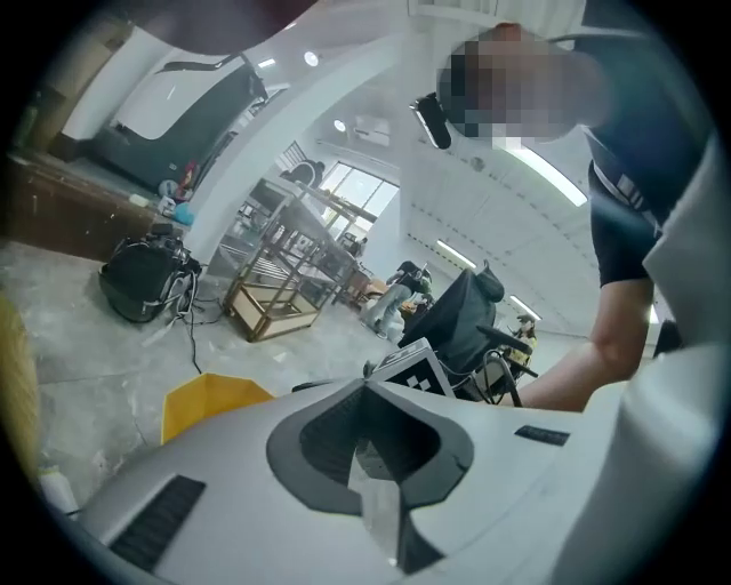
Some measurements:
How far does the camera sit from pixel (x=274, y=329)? About 868 mm
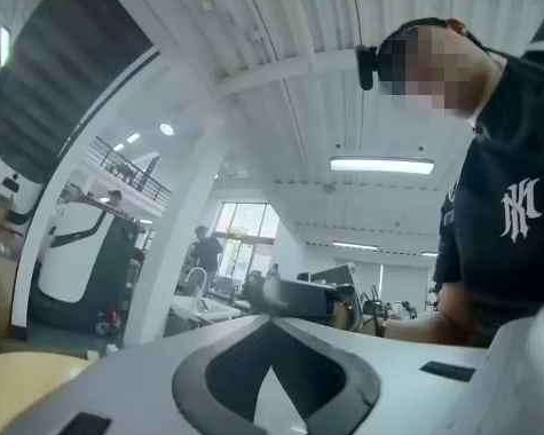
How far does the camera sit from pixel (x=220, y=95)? About 1514 mm
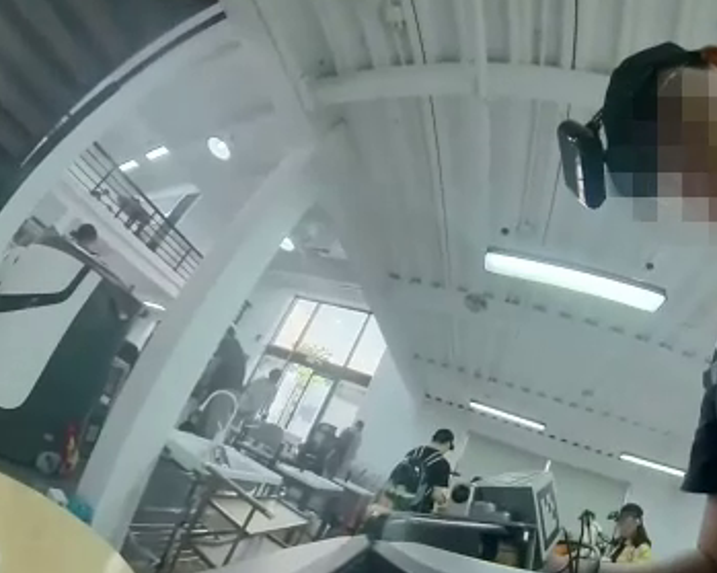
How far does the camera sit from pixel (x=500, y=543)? About 169 mm
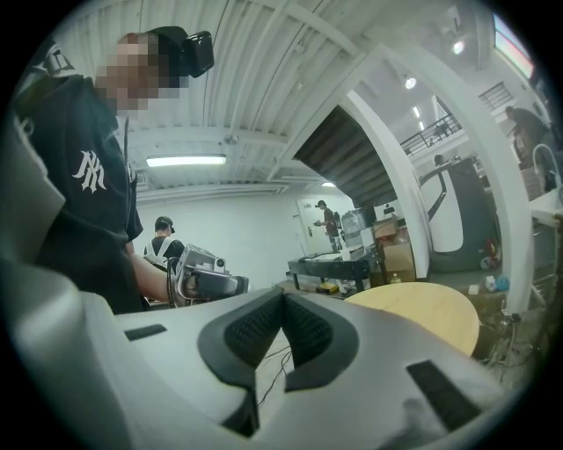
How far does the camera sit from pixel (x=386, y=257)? About 1140 mm
